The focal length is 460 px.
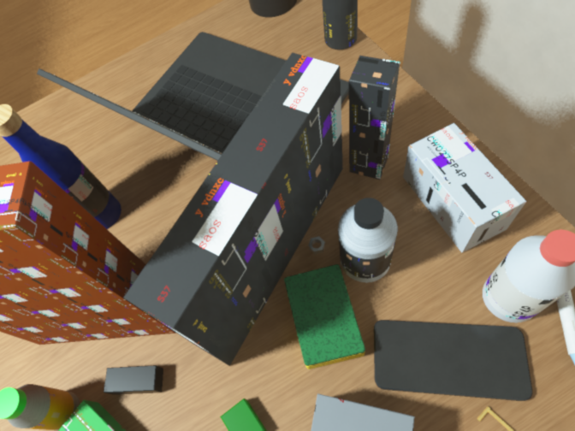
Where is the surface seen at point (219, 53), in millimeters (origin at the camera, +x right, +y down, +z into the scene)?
(-117, -277, 772)

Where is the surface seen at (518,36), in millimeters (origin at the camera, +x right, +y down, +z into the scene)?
(450, -351, 929)

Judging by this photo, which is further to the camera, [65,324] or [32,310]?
[65,324]

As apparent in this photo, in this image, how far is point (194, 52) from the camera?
78.1cm

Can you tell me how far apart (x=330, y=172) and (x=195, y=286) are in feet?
0.925

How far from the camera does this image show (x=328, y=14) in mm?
698

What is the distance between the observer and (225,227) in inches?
16.04

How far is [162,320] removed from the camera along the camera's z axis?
0.375 metres

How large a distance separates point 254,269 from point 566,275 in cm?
29.1

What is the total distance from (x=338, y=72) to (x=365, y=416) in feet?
1.137

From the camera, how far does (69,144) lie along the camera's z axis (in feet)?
2.426

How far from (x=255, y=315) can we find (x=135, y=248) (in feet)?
0.680

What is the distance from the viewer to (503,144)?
1145mm

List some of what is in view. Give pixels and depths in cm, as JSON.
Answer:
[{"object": "phone", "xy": [452, 359], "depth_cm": 51.6}, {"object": "marker", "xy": [572, 331], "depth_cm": 51.0}, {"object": "box", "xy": [461, 187], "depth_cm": 53.5}, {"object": "bottle", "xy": [35, 406], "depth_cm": 46.9}]

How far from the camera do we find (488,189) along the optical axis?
0.530m

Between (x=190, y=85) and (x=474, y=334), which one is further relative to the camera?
(x=190, y=85)

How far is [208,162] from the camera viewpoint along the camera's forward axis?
0.688m

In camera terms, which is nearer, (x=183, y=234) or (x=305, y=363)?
(x=183, y=234)
